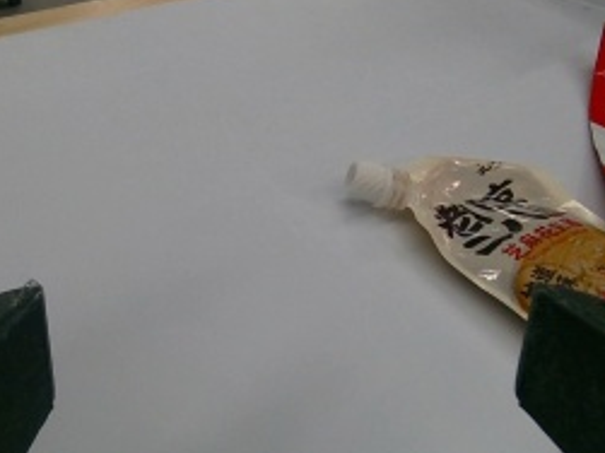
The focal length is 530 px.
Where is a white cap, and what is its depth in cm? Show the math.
Position in the image: (377, 184)
Opposite edges: (349, 178), (405, 192)
Size in pixels = sqrt((405 - 349)**2 + (192 - 178)**2) = 58 px
Actual size ~ 2.6 cm
Depth = focal length * actual size / size in pixels = 530 * 2.6 / 58 = 23.8 cm
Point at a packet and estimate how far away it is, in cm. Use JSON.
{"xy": [514, 234], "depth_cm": 22.2}
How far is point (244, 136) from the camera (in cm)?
29.1
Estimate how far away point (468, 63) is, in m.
0.363
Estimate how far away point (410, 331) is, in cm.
20.2
